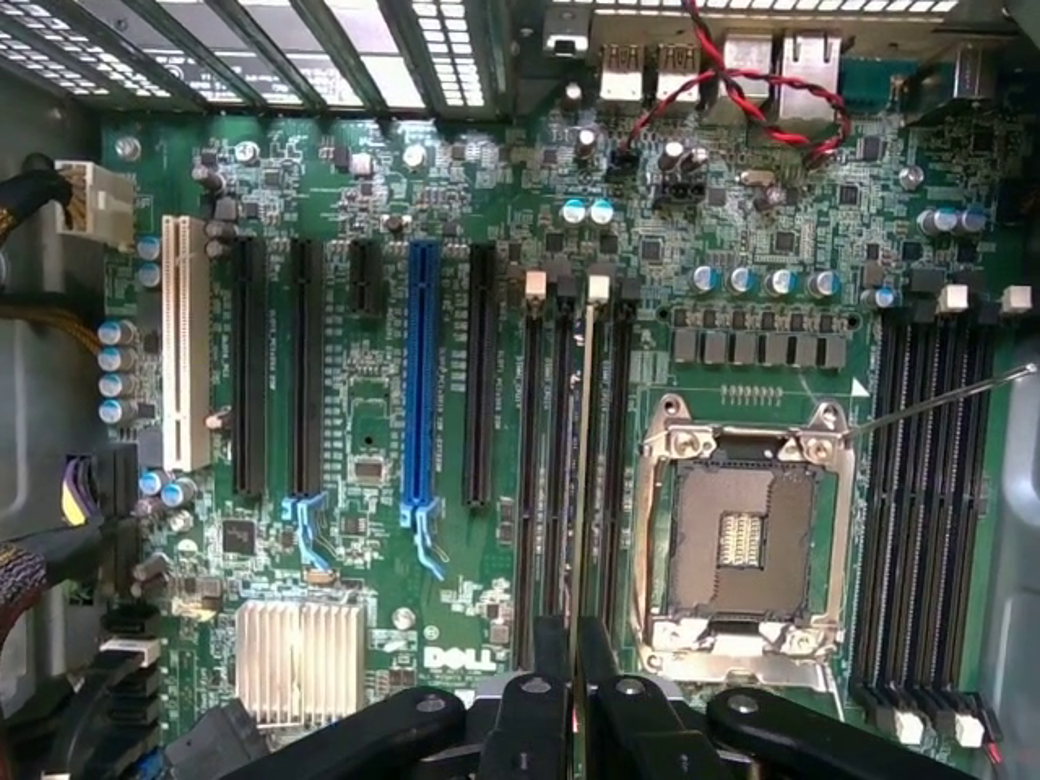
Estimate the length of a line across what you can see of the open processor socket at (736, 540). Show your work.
Physical size ~ 7.7 cm
Edge pixels: (634, 533), (846, 548)
Apparent size = sqrt((846 - 634)**2 + (548 - 533)**2) = 213 px
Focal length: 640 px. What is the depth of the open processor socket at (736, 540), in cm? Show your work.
Distance from the camera = focal length * physical size / apparent size = 640 * 7.7 / 213 = 23.1 cm
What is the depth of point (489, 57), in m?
0.172
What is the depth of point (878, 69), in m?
0.204
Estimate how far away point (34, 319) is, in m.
0.202
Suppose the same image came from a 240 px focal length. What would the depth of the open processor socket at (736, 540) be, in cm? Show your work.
Distance from the camera = focal length * physical size / apparent size = 240 * 7.7 / 213 = 8.7 cm
